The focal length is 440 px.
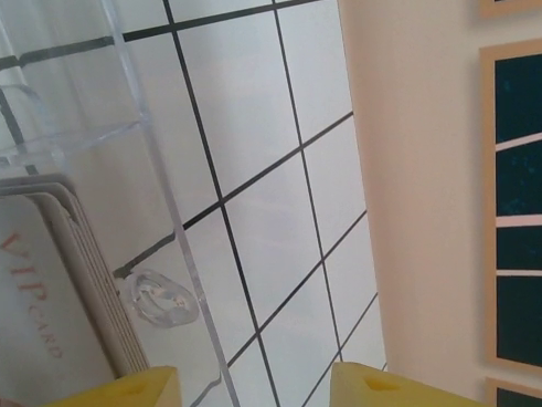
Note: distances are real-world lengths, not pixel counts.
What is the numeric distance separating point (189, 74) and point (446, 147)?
265 millimetres

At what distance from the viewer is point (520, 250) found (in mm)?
412

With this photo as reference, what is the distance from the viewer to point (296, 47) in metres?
0.325

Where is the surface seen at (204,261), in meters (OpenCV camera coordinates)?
(-0.039, 0.034, 0.252)

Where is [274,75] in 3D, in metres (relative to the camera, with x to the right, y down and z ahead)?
(0.002, -0.087, 0.303)

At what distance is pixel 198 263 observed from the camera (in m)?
0.248

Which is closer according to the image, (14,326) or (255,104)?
(14,326)

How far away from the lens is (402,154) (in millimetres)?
427

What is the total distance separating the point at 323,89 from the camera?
1.187 ft

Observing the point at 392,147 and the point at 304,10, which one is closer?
the point at 304,10

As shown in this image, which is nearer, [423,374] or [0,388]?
[0,388]

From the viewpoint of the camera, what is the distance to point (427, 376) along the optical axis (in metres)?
0.525

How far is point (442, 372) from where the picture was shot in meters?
0.512

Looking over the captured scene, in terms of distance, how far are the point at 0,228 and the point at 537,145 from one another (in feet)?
1.311

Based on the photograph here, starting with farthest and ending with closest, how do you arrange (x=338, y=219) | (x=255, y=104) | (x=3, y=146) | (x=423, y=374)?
(x=423, y=374), (x=338, y=219), (x=255, y=104), (x=3, y=146)

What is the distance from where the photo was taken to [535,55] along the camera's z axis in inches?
13.64

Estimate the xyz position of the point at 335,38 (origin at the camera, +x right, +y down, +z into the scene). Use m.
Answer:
(0.053, -0.138, 0.374)

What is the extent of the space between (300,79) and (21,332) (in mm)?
279

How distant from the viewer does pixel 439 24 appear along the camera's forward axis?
14.55 inches

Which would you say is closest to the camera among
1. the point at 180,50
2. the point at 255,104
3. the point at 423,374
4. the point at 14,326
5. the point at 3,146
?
the point at 14,326

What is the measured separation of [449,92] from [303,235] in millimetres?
180

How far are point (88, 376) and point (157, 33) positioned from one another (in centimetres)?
17.6

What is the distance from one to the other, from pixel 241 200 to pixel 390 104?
0.207m
